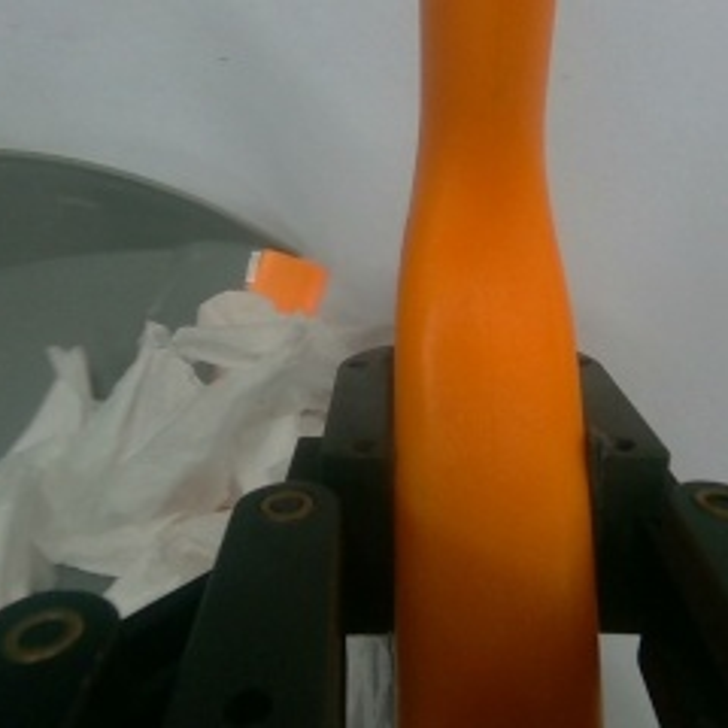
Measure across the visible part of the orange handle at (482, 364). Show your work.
Physical size: about 2.3 cm
Endpoints: (394, 367), (576, 361)
Apparent size = sqrt((576 - 394)^2 + (367 - 361)^2) = 182 px
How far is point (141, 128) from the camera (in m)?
0.189
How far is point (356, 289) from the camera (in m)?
0.165
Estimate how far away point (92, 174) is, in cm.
16.4
